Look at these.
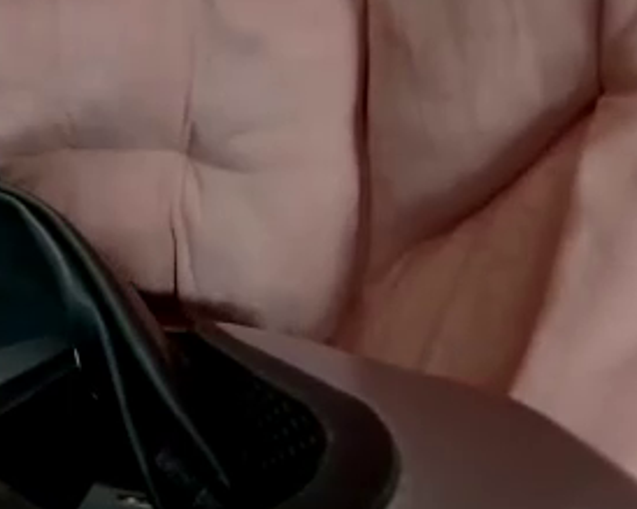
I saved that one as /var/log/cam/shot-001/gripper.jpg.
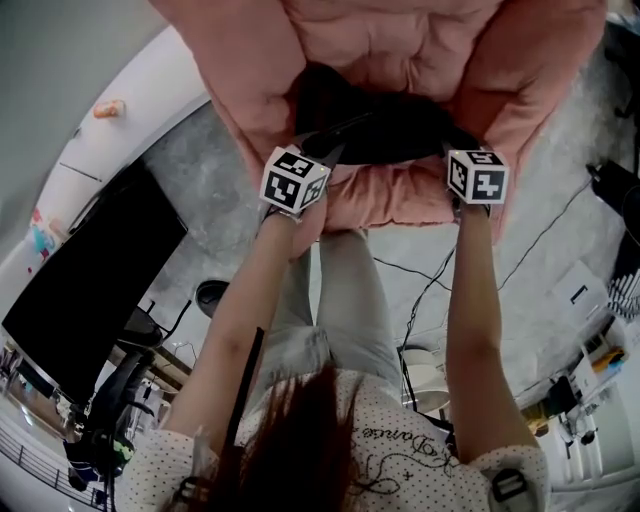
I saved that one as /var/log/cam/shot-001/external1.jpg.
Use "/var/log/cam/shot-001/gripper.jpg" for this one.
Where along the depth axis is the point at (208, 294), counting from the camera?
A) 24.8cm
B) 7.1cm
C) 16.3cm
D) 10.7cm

A

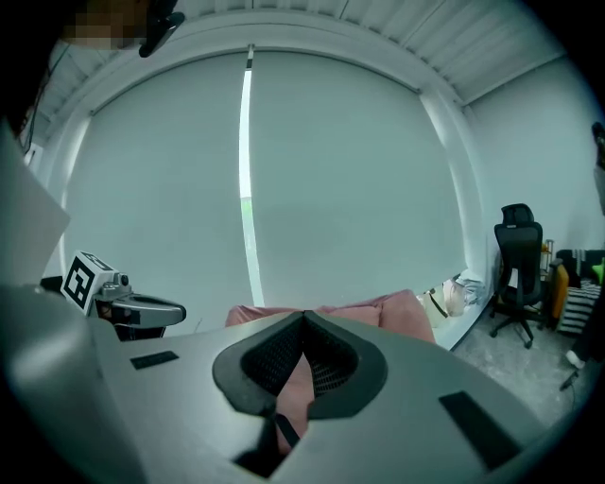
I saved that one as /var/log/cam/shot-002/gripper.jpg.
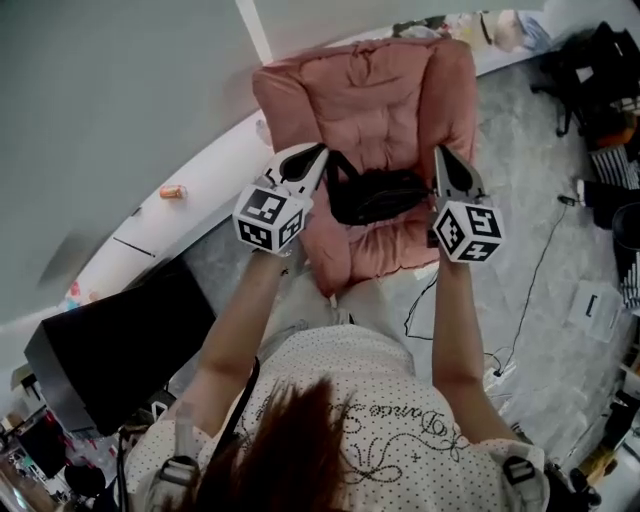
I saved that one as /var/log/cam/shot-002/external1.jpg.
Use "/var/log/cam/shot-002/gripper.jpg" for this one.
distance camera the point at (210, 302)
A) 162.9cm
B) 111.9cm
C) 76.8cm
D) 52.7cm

D

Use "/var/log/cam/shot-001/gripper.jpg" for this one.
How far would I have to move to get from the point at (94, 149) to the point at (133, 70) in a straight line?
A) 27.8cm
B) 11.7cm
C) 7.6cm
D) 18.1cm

C

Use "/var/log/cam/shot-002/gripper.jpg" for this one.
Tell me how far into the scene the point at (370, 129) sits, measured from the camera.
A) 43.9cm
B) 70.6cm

B

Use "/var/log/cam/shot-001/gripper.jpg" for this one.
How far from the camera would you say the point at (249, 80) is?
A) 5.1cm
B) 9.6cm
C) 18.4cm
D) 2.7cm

C

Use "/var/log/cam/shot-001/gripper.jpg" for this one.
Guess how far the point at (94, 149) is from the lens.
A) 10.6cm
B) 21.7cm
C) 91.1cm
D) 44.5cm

B

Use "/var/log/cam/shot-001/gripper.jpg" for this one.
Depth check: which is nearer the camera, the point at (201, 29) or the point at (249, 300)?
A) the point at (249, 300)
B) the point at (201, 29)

B

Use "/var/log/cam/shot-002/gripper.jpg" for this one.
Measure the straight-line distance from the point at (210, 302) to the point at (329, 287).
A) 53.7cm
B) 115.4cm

A

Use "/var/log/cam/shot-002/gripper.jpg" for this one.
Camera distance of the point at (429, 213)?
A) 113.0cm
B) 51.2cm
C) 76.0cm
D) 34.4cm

C

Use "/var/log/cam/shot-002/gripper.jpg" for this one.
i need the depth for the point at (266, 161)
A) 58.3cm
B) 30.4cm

A

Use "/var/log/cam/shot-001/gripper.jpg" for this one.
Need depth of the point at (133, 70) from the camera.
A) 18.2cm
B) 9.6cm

A

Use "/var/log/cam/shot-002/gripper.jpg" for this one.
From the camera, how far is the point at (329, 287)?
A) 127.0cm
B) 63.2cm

B

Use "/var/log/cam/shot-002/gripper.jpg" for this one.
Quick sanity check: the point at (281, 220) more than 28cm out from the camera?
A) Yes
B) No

A

